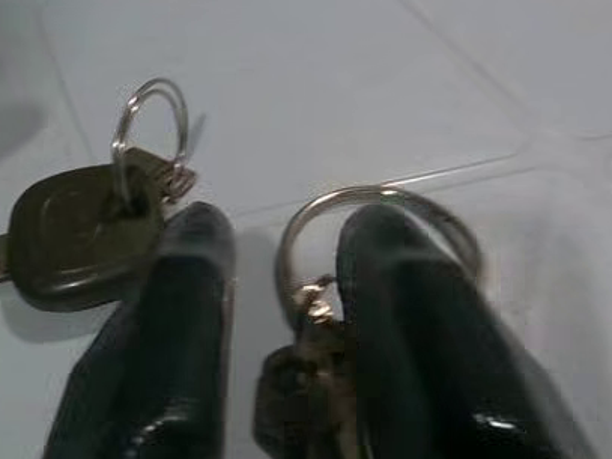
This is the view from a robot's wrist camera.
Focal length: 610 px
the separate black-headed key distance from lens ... 11.0cm
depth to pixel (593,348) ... 11.6cm
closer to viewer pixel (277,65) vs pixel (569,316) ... pixel (569,316)
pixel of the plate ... not in view
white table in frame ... true
